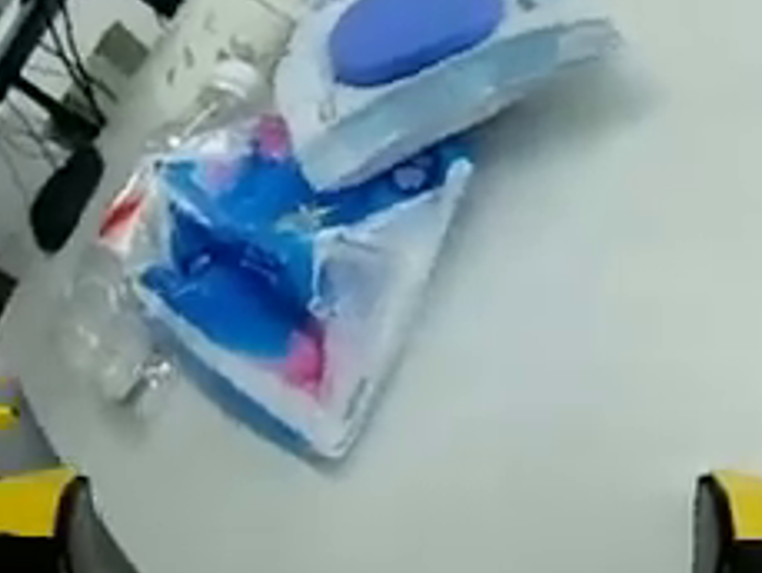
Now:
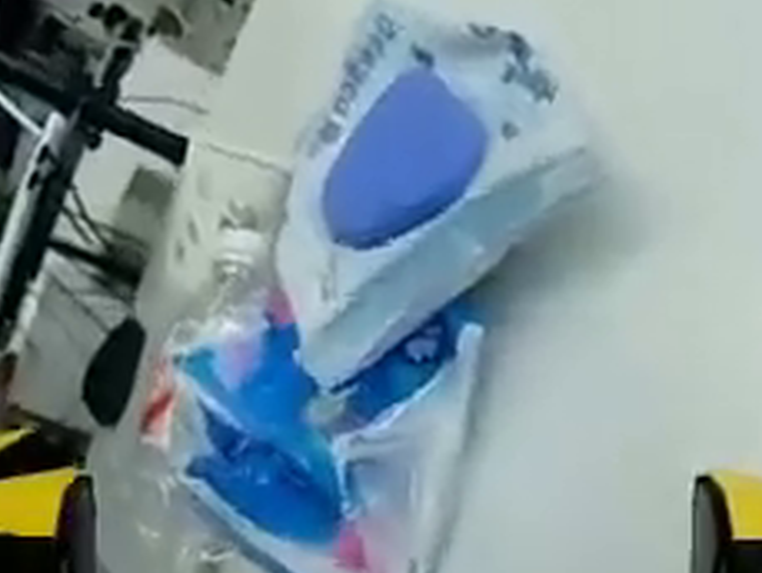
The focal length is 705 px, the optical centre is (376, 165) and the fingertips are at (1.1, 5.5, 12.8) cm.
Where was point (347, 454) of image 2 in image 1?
[327, 250]
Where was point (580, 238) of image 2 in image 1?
[581, 110]
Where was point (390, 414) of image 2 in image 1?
[374, 222]
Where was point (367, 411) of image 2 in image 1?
[350, 219]
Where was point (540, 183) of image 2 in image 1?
[558, 41]
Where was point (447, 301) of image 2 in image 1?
[445, 136]
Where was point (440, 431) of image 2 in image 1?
[410, 260]
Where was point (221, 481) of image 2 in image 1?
[174, 294]
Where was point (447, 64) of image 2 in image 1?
out of view
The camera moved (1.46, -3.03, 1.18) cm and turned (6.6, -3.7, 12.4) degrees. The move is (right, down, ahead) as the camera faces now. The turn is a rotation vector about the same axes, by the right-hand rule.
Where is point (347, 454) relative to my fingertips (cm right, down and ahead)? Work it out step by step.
In image 1: (327, 250)
Lens distortion: too large to triangulate
Estimated depth ≈ 17.5 cm
Right of the camera ≈ -0.8 cm
Down from the camera ≈ 7.6 cm
From the fingertips = (right, down, depth) - fingertips = (-0.8, 7.6, 17.5) - (1.1, 5.5, 12.8) = (-1.9, 2.1, 4.7) cm
Would closing now pinch that exact spot? no
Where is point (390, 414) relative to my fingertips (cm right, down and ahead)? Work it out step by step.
In image 1: (374, 222)
Lens distortion: too large to triangulate
Estimated depth ≈ 18.1 cm
Right of the camera ≈ 0.4 cm
Down from the camera ≈ 6.7 cm
From the fingertips = (right, down, depth) - fingertips = (0.4, 6.7, 18.1) - (1.1, 5.5, 12.8) = (-0.7, 1.2, 5.3) cm
Would closing now pinch that exact spot? no
